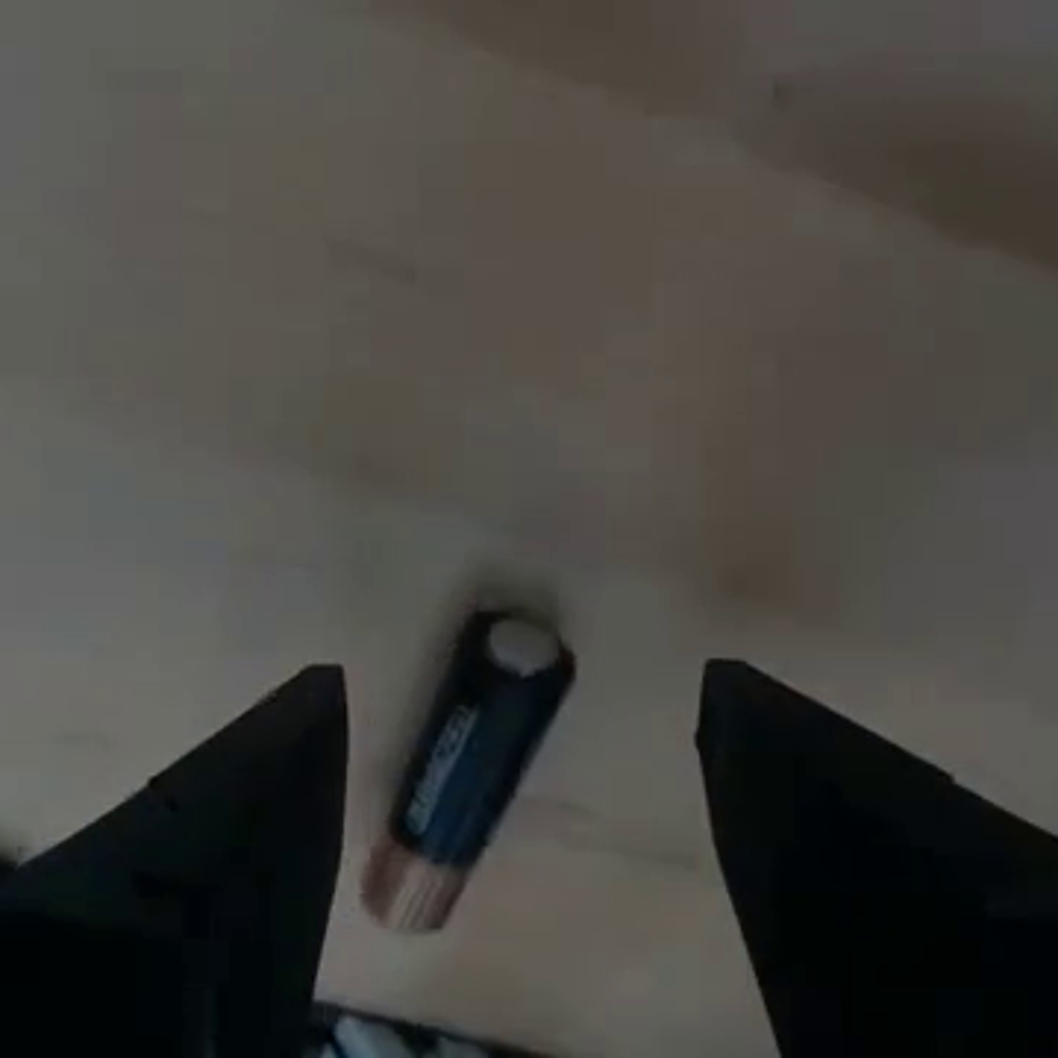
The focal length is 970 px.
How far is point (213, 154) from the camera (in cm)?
8.8
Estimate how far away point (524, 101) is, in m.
0.083
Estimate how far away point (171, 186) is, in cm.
9.0
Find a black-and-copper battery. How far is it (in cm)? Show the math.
Position in the image: (477, 768)
Opposite edges: (413, 750), (517, 791)
Size in pixels = sqrt((517 - 413)**2 + (791 - 750)**2) = 112 px
Actual size ~ 1.4 cm
Distance from the camera = focal length * actual size / size in pixels = 970 * 1.4 / 112 = 12.1 cm
